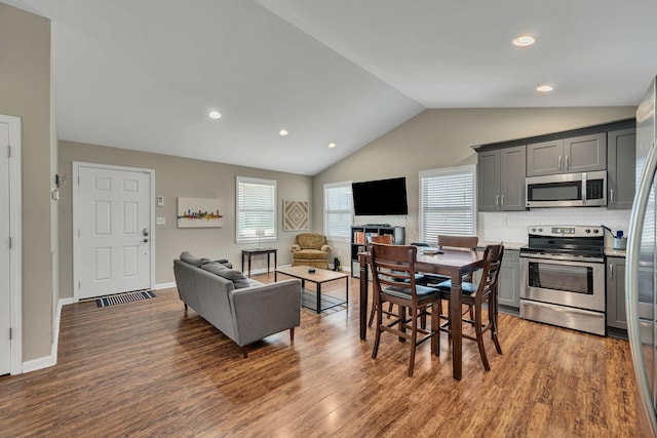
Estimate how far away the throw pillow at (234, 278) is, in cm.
293.9
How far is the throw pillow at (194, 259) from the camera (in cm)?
365.6
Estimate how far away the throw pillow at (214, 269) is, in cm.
323.2
